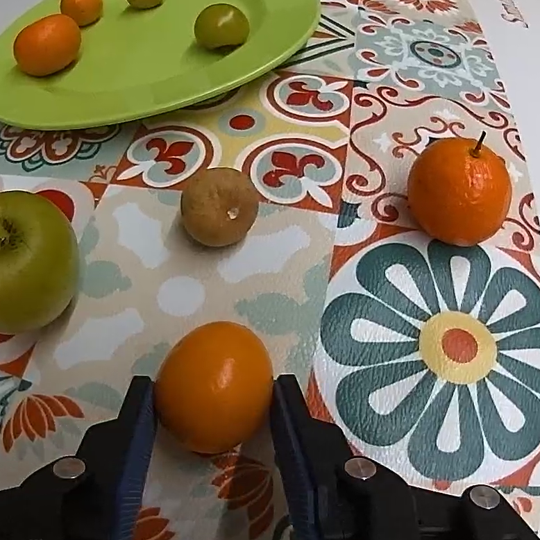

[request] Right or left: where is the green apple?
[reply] left
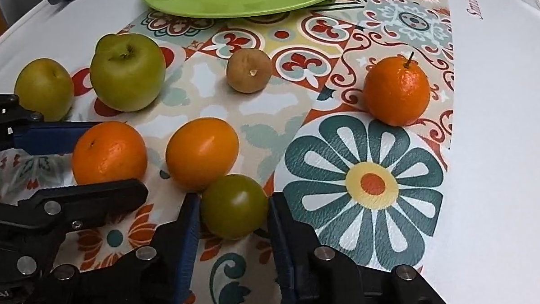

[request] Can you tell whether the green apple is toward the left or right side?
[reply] left
